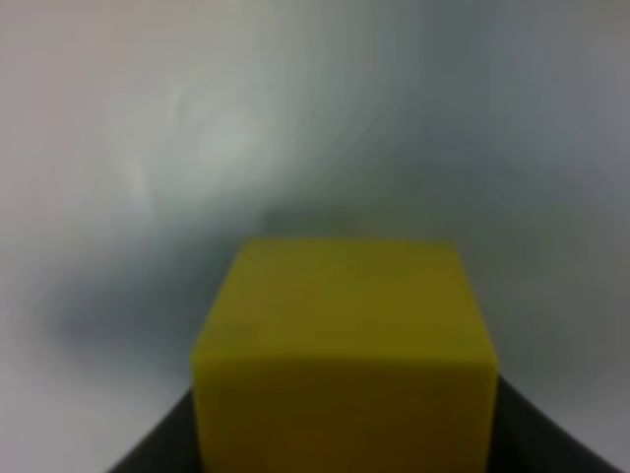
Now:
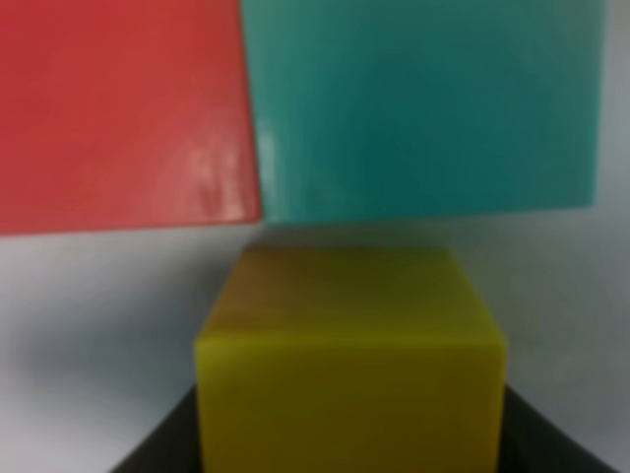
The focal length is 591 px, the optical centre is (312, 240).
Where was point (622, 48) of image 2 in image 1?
out of view
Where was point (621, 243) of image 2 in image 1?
out of view
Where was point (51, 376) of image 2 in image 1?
out of view
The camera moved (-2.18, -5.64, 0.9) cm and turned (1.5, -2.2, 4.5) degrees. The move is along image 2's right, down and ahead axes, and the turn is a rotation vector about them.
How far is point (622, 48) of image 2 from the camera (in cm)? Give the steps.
In image 1: out of view, so can't triangulate
Depth by eye ≈ 9.8 cm
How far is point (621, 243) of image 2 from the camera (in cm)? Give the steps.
In image 1: out of view, so can't triangulate
Depth by eye ≈ 10.7 cm
